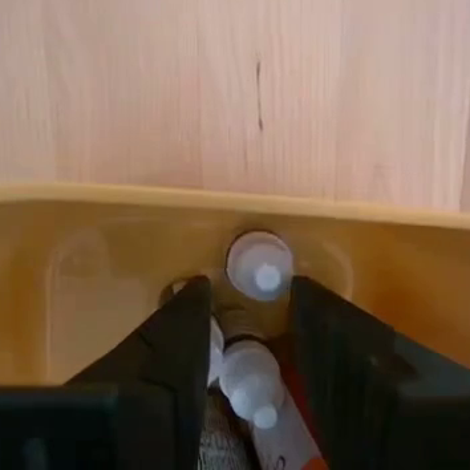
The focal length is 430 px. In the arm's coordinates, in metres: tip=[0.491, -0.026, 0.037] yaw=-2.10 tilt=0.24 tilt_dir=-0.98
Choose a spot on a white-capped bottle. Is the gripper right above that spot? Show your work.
White-capped bottle: at (246, 372)
Going straight down, the gripper lands at: (224, 272)
Offset right in the picture: about 0.000 m
Offset up in the picture: about -0.018 m
Picture right, in the arm's axes = (cos(yaw), sin(yaw)) = (cos(-2.10), sin(-2.10)) = (-0.505, -0.863)
Picture up, in the arm's axes = (-sin(yaw), cos(yaw)) = (0.863, -0.505)
Move = offset right * picture right + offset up * picture up = 0.000 * (-0.505, -0.863) + (-0.018) * (0.863, -0.505) = (-0.016, 0.009) m
Goal = tip + move = (0.491, -0.026) + (-0.016, 0.009) = (0.475, -0.017) m
Length of the move = sqrt((-0.016)^2 + 0.009^2) = 0.018 m
Lined up (within 0.02 m)? 0.018 < 0.02, so yes
